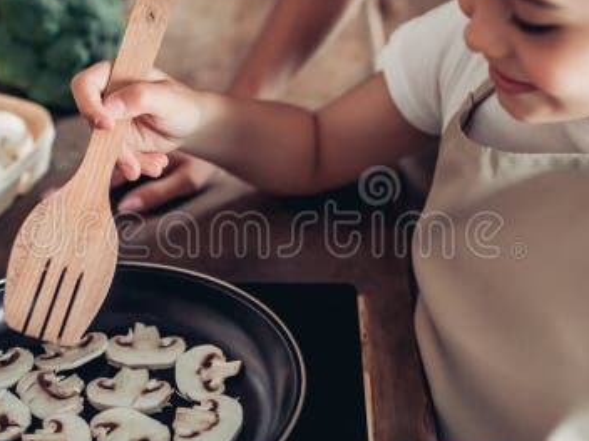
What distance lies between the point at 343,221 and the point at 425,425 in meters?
0.29

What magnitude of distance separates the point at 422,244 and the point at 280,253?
14 centimetres

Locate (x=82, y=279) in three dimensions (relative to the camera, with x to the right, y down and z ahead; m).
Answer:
(-0.16, 0.04, 0.94)

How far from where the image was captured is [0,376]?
3.07 feet

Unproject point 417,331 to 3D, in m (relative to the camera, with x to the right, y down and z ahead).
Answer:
(0.10, 0.09, 1.01)

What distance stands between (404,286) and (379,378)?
136 mm

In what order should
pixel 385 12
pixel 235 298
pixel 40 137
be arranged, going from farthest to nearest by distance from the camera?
pixel 385 12 → pixel 40 137 → pixel 235 298

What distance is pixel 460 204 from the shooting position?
3.24ft

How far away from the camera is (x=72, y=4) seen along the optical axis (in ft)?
4.34

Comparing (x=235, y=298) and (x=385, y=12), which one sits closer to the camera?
(x=235, y=298)

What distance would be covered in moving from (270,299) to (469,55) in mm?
267

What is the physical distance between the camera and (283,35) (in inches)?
50.1

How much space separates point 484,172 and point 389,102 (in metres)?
0.19

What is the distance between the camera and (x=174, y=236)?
1127mm

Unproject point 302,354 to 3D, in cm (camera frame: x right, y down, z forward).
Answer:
(1, 10, 92)

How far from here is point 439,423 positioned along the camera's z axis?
1.01 m

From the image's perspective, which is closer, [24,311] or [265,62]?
[24,311]

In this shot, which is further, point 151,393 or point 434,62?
point 434,62

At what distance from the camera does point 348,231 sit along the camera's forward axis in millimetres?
1144

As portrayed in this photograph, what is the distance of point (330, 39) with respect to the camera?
1.34 m

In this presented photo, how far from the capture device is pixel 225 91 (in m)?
1.36

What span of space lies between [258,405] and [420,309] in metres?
0.17

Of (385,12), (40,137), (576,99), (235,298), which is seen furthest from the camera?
(385,12)
